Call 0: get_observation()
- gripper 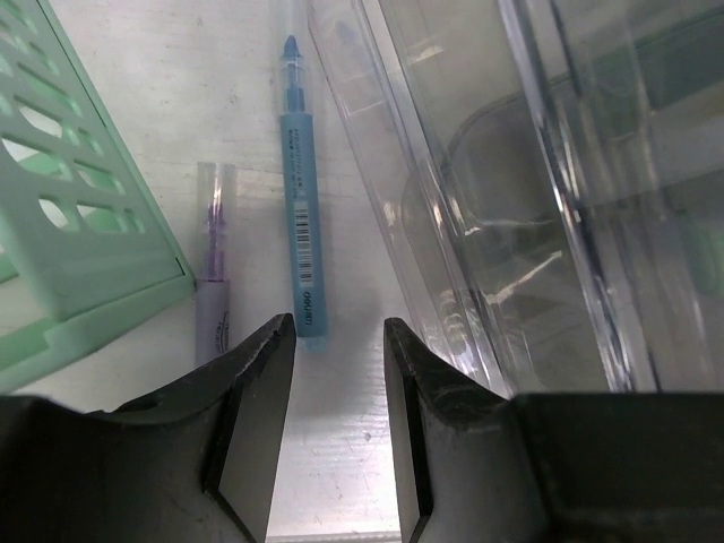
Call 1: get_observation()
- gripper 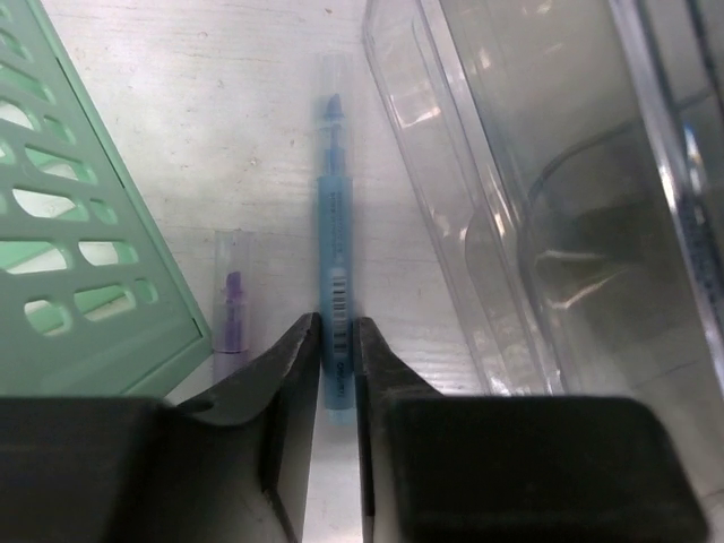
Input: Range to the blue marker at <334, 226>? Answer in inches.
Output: approx. 5.7 inches
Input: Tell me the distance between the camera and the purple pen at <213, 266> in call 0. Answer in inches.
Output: approx. 5.8 inches
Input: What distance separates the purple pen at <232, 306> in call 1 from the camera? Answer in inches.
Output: approx. 5.7 inches
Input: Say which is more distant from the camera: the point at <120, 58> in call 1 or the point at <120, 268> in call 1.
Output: the point at <120, 58> in call 1
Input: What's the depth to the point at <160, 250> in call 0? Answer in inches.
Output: approx. 5.2 inches
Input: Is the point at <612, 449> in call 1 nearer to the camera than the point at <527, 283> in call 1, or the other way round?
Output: the point at <612, 449> in call 1
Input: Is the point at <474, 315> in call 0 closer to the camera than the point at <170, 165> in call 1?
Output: no
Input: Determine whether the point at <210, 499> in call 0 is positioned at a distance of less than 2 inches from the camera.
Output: no
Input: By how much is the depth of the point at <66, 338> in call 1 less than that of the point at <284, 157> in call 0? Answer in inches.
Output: 2.8 inches
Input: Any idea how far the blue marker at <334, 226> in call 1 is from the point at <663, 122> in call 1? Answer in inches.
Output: approx. 4.6 inches
